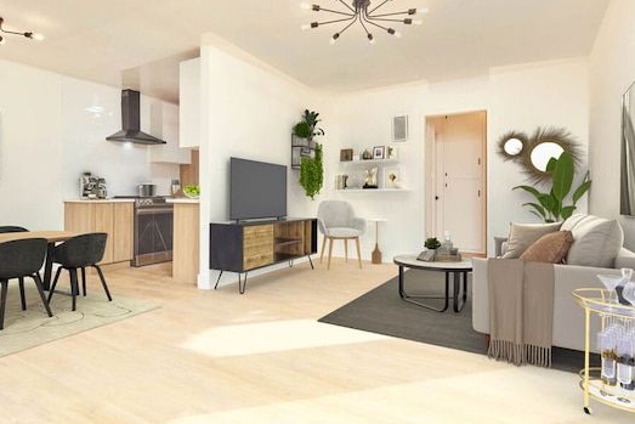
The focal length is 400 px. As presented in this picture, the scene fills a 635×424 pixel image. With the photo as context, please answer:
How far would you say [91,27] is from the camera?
3.99 m

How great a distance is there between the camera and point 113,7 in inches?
142

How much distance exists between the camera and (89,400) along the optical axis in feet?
6.40

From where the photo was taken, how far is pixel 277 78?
5675 mm

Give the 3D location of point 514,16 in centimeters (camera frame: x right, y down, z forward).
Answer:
(192, -192, 407)

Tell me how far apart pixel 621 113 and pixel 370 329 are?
2.68 m

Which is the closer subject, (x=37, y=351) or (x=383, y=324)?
(x=37, y=351)

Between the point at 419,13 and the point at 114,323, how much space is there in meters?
3.88

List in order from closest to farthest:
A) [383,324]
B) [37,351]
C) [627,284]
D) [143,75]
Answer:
1. [627,284]
2. [37,351]
3. [383,324]
4. [143,75]

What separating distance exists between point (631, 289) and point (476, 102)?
466 centimetres

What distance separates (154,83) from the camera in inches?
232

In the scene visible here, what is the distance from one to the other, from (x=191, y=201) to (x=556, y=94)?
4.97 metres

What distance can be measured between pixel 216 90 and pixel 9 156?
2.88m

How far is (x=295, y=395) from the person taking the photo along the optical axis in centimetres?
209

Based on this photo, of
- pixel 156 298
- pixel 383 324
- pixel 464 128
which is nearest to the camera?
pixel 383 324

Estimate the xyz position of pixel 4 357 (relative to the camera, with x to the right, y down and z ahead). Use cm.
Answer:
(-198, 92, 241)

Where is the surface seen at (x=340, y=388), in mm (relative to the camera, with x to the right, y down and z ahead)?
(120, 952, 2190)

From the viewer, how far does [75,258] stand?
3.45 m

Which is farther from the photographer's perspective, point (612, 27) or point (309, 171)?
point (309, 171)

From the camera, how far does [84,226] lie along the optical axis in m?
5.38

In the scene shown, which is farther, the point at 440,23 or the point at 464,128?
the point at 464,128

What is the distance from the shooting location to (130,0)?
3474 mm

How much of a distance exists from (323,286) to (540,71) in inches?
163
